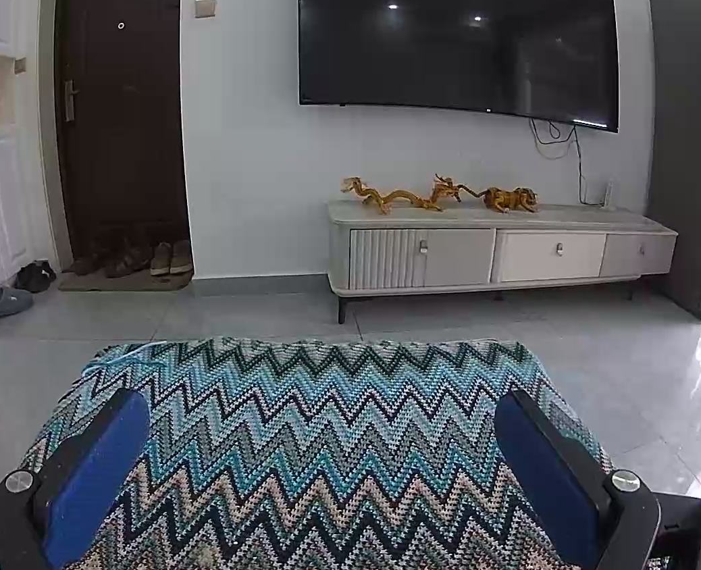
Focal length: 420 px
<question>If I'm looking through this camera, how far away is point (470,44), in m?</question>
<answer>It's about 1.466 m away.</answer>
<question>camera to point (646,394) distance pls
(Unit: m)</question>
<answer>Around 1.114 m.</answer>
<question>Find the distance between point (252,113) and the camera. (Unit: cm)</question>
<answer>Approximately 151.9 cm.</answer>
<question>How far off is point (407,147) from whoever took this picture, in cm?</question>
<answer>Roughly 164.4 cm from the viewpoint.</answer>
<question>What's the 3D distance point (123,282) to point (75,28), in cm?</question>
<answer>The distance is about 157.9 cm.</answer>
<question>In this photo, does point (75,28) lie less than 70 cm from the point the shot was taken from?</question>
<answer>No.</answer>
